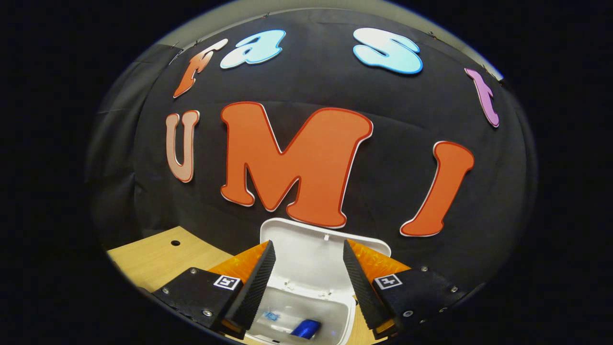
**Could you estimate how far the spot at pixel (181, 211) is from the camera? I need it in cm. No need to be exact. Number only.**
50

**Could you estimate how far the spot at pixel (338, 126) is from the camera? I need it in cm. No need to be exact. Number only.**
27

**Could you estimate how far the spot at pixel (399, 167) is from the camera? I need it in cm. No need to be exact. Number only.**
26

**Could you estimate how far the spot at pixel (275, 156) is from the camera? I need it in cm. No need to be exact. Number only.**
30

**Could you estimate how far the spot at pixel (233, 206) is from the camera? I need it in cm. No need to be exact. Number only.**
38

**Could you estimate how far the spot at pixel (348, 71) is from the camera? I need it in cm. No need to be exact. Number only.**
24

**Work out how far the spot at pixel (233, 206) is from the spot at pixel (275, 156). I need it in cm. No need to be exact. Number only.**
21

